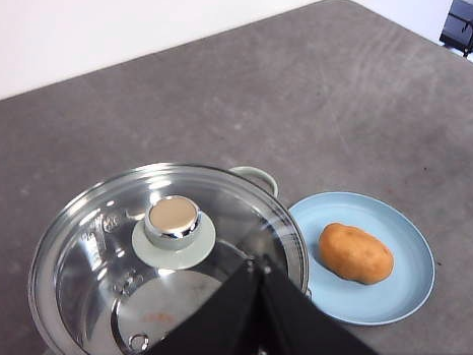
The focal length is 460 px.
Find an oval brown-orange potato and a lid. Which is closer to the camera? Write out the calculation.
Oval brown-orange potato: pixel (355, 254), depth ≈ 54.2 cm
Lid: pixel (165, 259), depth ≈ 37.6 cm
Compare the depths: 37.6 < 54.2
Answer: lid
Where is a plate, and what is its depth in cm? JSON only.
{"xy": [385, 302], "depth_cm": 55.5}
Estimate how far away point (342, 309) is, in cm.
54.4
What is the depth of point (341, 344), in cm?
8.3
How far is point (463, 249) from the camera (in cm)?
62.9
